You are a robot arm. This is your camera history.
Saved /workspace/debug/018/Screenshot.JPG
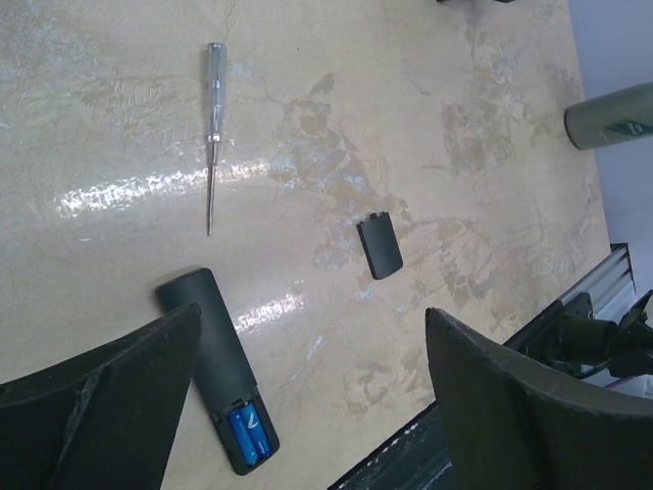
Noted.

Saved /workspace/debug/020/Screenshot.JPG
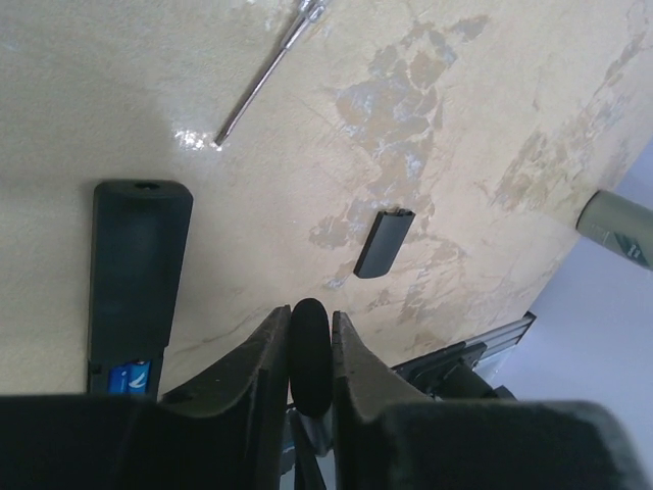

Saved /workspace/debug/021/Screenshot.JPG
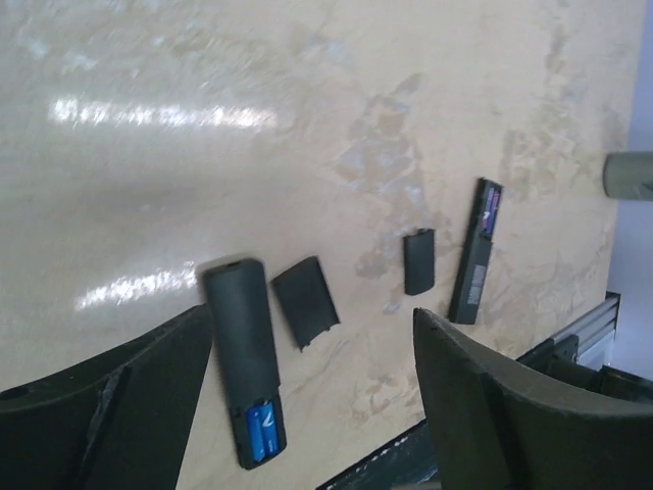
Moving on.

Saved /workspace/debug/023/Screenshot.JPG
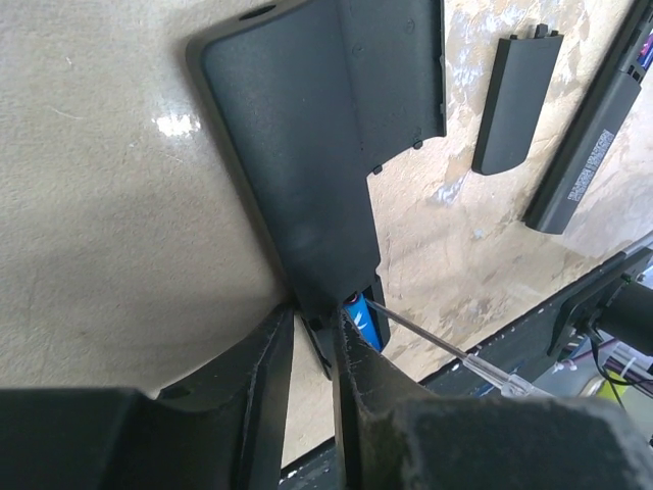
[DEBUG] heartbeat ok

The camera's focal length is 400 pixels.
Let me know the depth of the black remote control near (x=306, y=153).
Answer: About 0.109 metres.
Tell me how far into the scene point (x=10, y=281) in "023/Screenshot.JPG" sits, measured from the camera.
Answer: About 0.090 metres.
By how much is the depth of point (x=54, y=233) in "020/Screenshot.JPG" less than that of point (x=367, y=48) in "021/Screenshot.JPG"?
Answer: 0.132 metres.
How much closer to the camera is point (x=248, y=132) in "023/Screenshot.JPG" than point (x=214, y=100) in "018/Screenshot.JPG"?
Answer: 0.192 metres.
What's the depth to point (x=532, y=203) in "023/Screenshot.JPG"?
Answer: About 0.236 metres.
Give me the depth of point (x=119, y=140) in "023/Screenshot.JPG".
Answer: About 0.090 metres.
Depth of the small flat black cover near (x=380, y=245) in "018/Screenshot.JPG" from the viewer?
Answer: About 0.369 metres.
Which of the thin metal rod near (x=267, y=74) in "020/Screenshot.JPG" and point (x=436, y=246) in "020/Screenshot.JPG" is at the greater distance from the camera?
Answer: Point (x=436, y=246) in "020/Screenshot.JPG".
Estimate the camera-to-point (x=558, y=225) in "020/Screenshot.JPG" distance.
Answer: About 0.556 metres.
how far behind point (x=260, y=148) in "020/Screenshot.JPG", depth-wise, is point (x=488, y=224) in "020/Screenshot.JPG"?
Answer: About 0.214 metres.
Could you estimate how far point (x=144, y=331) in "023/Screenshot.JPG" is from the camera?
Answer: About 0.118 metres.
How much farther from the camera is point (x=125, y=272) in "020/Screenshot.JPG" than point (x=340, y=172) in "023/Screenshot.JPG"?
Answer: 0.054 metres.
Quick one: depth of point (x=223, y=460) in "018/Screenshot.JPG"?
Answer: About 0.282 metres.
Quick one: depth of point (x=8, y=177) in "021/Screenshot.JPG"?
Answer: About 0.178 metres.
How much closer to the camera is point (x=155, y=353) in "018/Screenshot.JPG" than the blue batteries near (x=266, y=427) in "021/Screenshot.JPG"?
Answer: 0.169 metres.
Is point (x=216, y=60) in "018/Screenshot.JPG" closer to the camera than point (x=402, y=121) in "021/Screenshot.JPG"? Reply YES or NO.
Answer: YES.
